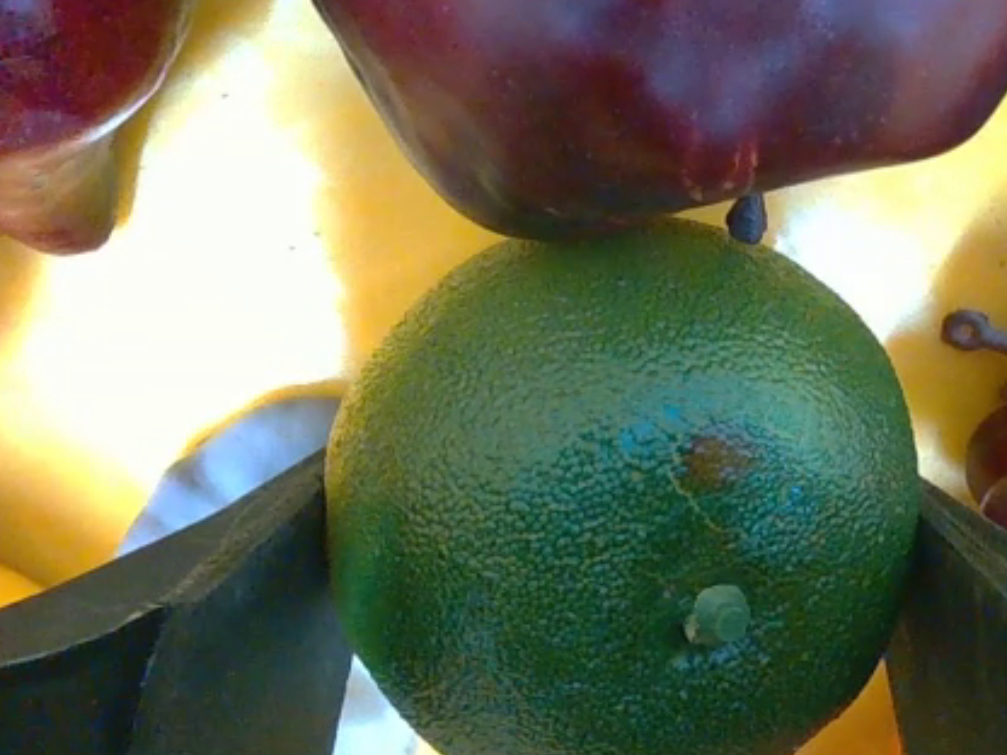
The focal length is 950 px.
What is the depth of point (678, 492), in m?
0.09
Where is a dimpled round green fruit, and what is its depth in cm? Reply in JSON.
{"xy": [628, 497], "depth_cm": 9.1}
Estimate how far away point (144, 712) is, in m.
0.07
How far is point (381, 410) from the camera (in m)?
0.10
